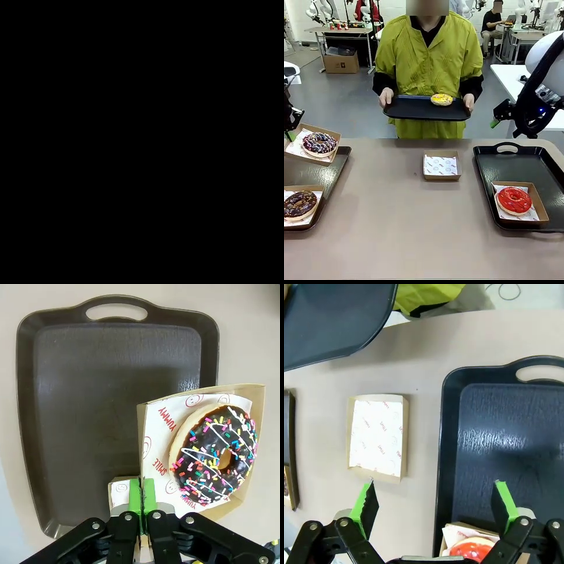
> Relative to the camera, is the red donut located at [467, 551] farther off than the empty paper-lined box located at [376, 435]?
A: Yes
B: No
B
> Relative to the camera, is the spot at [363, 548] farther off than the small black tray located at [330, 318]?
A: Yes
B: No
B
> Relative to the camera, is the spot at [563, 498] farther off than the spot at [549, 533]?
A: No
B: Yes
B
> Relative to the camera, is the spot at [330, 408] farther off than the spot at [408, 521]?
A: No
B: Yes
B
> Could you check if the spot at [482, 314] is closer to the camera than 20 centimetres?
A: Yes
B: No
B
